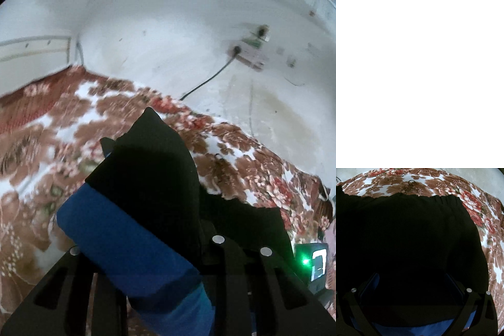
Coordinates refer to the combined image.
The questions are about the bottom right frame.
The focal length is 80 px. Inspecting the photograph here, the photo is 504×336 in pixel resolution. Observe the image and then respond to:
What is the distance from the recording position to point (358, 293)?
0.055 m

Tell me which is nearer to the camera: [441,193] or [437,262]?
[437,262]

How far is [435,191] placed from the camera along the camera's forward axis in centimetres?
28.7

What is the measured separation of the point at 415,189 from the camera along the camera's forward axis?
0.274 m

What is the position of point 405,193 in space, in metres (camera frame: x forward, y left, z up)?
(0.247, 0.051, 0.229)

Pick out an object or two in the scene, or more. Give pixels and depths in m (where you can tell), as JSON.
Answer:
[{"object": "large black garment", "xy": [399, 232]}, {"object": "blue band", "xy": [419, 328]}, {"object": "floral bedspread", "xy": [412, 184], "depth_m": 0.292}]

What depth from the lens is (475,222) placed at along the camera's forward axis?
10.12 inches

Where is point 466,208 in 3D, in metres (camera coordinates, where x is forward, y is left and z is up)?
(0.290, -0.228, 0.205)

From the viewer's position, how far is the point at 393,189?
254 mm

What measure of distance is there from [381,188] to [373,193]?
5.3cm

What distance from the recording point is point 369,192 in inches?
8.95

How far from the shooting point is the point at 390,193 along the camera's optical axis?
0.785ft

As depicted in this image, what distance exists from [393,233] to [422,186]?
33.1 centimetres

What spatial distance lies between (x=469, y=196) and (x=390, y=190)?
1.451 feet

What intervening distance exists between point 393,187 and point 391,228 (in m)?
0.304

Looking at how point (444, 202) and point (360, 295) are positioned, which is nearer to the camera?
point (360, 295)

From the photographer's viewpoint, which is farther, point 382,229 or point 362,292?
point 382,229

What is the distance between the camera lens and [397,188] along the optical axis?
0.860 feet
